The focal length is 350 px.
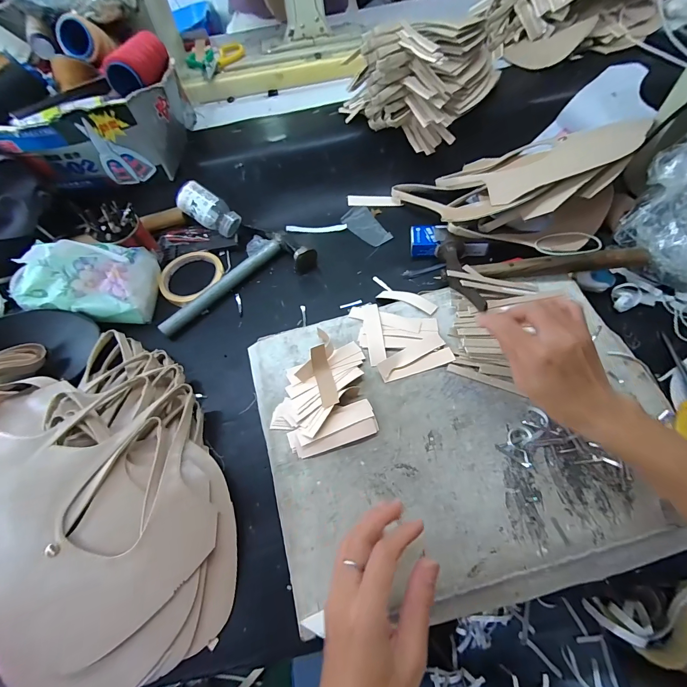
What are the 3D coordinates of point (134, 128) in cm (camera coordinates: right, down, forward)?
(-27.6, -28.4, 45.9)

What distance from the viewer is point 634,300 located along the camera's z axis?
0.430m

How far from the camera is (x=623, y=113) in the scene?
1.733ft

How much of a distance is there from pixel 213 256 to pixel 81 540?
381 millimetres

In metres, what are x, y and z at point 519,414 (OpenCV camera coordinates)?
(0.181, 0.073, 0.356)

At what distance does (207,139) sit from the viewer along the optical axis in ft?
1.927

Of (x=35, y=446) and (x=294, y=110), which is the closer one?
(x=35, y=446)

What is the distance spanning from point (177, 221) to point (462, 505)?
56.2cm

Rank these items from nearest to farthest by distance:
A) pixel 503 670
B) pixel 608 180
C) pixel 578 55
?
pixel 503 670
pixel 608 180
pixel 578 55

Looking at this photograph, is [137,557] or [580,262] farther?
[580,262]

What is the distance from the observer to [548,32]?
0.592 m

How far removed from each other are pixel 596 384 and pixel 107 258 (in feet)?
1.785

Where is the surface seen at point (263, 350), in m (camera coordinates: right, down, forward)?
(-0.097, 0.008, 0.420)

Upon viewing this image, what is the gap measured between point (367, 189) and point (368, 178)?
1.8 cm

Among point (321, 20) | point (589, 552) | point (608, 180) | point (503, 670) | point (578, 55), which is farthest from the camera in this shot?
point (321, 20)

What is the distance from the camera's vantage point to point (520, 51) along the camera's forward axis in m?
0.616

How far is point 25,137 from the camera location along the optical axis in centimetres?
42.6

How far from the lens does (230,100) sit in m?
0.637

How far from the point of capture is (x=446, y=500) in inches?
12.68

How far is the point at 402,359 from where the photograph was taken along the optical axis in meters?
0.393

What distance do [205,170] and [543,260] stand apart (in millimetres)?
510

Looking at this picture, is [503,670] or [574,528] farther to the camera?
[503,670]

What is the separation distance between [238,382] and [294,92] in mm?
541
